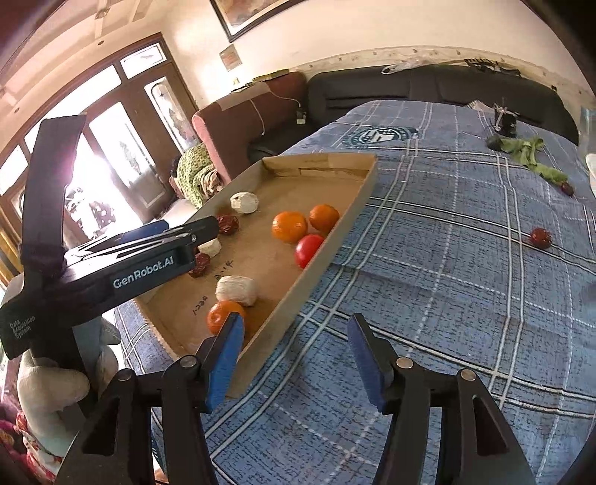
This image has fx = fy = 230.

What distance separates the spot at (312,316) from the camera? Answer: 17.8 cm
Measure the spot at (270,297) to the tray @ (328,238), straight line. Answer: 7.1 cm
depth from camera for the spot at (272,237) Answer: 25.5 cm
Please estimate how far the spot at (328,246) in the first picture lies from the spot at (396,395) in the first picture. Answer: 13.4 cm
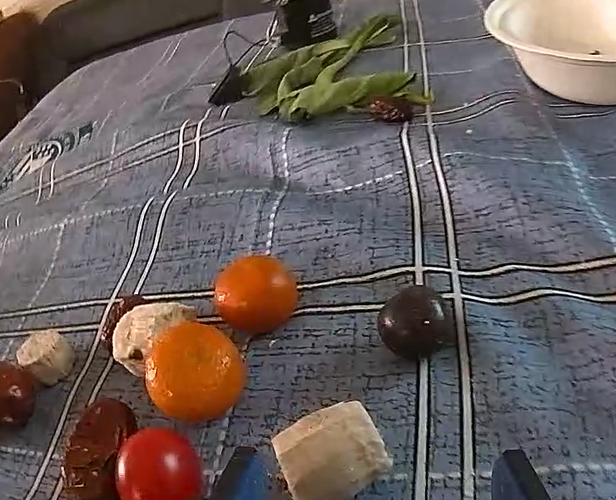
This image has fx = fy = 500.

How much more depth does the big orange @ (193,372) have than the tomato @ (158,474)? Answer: 2.5 cm
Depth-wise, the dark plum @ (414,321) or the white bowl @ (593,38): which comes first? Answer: the dark plum
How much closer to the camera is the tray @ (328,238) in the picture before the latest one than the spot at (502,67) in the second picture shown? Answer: 14.5 cm
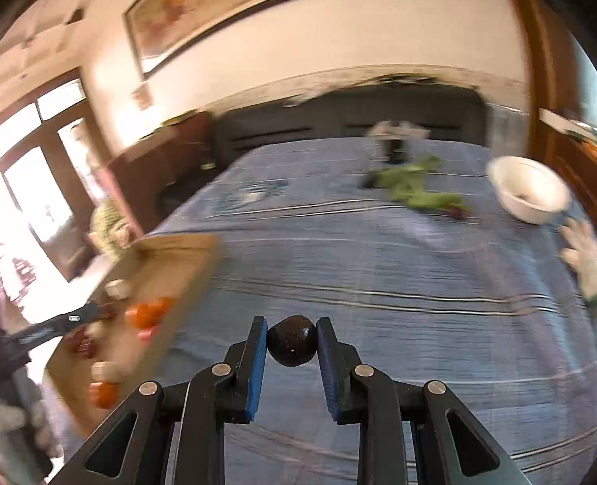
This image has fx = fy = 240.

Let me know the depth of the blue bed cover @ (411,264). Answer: 24.1 cm
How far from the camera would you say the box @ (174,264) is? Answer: 33.5 cm
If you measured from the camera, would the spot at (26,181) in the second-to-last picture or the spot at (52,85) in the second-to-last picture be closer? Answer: the spot at (26,181) in the second-to-last picture
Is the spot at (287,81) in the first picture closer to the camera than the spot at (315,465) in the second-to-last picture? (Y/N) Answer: N
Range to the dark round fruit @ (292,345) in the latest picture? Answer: 10.1 cm
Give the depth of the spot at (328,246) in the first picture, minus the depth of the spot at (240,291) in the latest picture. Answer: -8.7 cm
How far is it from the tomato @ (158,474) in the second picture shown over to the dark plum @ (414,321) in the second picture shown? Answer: 9.6 cm
